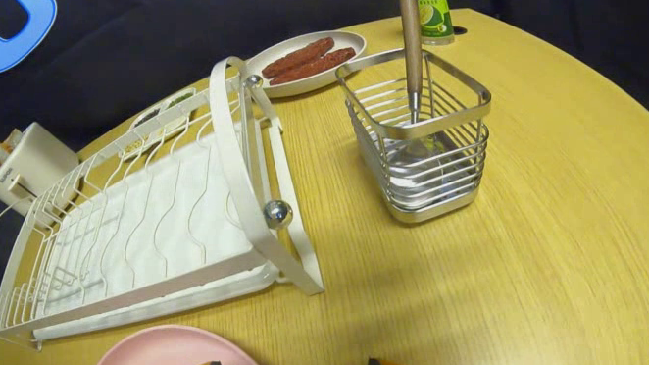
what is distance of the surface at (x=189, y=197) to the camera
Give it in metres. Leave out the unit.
0.327
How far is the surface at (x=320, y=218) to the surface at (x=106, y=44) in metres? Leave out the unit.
0.679
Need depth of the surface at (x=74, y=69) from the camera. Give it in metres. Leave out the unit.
0.536
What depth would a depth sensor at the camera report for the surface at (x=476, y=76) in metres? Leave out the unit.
0.345
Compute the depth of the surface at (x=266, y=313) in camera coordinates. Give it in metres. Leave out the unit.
0.214
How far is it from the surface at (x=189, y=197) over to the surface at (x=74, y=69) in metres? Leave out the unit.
0.588
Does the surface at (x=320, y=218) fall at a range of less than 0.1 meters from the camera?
No.
